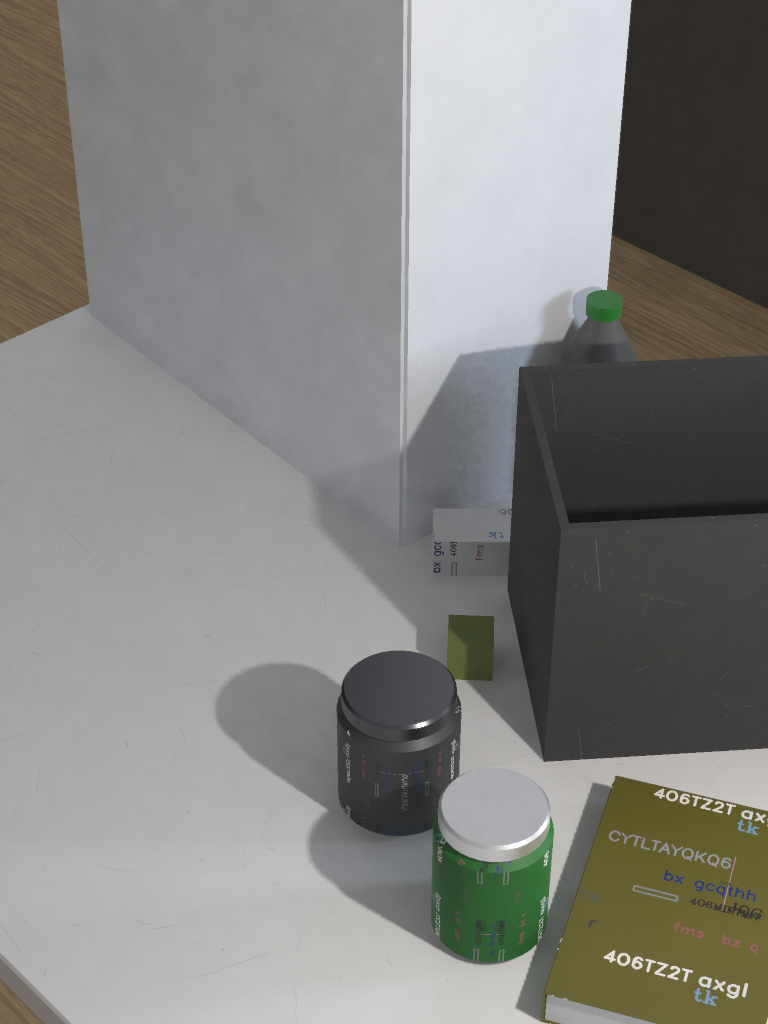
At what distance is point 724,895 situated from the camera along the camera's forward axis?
4.240 ft

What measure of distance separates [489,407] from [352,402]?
116 mm

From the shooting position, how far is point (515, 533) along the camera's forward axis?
5.000ft

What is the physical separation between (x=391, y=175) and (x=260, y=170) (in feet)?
0.583

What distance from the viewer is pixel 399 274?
58.01 inches

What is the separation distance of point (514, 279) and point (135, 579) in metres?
0.399

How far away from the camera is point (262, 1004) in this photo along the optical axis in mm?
1257

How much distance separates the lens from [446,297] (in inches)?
59.53

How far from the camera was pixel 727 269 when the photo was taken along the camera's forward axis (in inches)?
147.15

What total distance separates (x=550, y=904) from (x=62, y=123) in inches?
130.84

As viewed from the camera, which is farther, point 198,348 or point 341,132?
point 198,348

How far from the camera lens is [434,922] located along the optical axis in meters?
1.293

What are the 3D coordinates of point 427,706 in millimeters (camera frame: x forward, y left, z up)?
(1322, -30, -134)

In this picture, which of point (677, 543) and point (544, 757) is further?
point (544, 757)

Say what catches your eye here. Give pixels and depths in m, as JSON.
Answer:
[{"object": "block", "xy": [470, 647], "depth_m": 1.482}]

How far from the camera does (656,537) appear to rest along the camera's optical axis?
1.309 meters

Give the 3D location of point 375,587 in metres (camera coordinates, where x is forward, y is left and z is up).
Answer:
(1.592, 0.007, -0.062)
